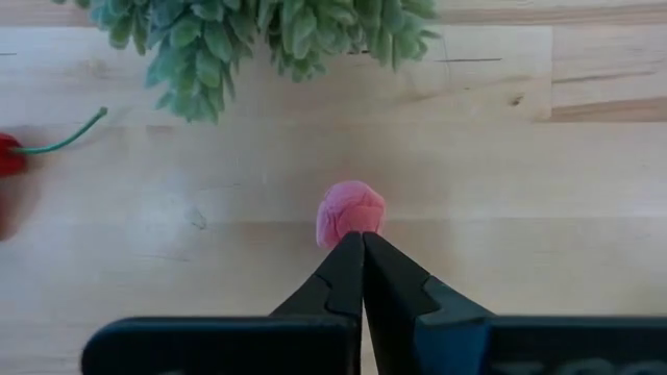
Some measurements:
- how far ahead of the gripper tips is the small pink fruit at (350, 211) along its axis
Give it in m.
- 0.030 m.
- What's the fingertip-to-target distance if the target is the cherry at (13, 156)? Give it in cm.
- 16.4 cm.
